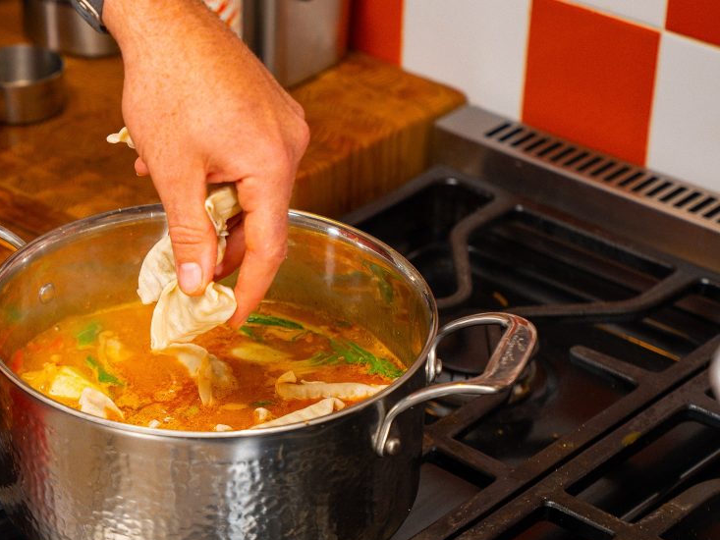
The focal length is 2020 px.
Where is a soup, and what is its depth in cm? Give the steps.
Position in the image: (215, 376)
Edge pixels: (13, 367), (402, 367)
Size in the image = 402 - 13 = 389 px
Physical size ≈ 21.9 cm
Depth = focal length * physical size / size in the image = 2020 * 21.9 / 389 = 113.7 cm
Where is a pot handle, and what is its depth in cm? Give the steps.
Position in the image: (478, 385)
Edge pixels: (374, 437), (531, 324)
Size in the image = sqrt((531 - 374)^2 + (437 - 324)^2) = 193 px
Physical size ≈ 9.6 cm
Depth = focal length * physical size / size in the image = 2020 * 9.6 / 193 = 100.5 cm
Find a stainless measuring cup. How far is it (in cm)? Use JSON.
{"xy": [11, 87], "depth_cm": 144.4}
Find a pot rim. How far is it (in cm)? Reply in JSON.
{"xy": [158, 211], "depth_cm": 115.1}
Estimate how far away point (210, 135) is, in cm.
99.2
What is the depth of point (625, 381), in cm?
119.2
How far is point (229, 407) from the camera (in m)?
1.103
